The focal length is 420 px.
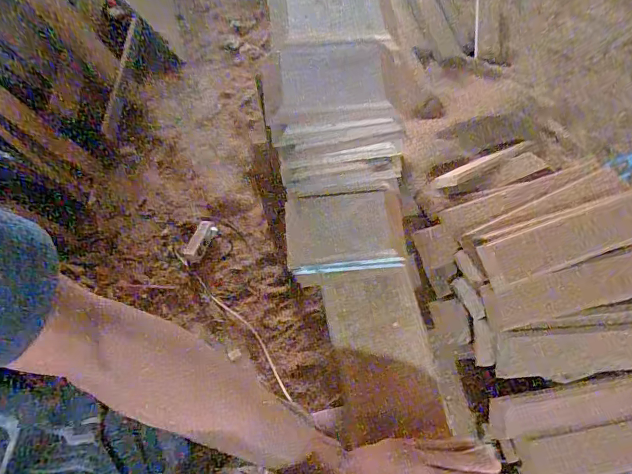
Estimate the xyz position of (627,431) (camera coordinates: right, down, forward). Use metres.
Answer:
(0.760, 0.476, 0.973)

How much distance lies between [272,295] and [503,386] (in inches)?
27.31

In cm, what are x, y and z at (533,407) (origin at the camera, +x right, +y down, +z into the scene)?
(51.8, 40.5, 95.9)

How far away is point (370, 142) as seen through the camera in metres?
0.56

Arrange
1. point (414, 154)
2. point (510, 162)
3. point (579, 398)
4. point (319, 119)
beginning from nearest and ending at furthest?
point (319, 119), point (579, 398), point (510, 162), point (414, 154)

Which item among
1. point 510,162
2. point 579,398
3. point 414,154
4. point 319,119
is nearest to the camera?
point 319,119

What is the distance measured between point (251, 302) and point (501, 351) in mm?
691

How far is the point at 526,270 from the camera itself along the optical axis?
965mm

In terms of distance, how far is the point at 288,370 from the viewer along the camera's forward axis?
0.62 m

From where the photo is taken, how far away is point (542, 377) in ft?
3.13

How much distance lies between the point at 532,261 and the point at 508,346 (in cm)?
21.2

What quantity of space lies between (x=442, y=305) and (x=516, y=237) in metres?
0.25

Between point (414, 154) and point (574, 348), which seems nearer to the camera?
point (574, 348)

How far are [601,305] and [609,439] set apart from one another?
0.33 metres

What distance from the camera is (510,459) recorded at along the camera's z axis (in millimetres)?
988

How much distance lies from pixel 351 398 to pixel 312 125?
395 mm

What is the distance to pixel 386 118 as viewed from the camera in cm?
53.5

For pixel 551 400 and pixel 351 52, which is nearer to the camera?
pixel 351 52

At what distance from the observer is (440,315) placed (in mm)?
1074

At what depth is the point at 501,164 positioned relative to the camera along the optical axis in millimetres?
1306

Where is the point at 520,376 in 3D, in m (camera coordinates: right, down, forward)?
(0.493, 0.335, 0.974)

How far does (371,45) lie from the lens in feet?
1.79

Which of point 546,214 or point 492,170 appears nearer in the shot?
point 546,214
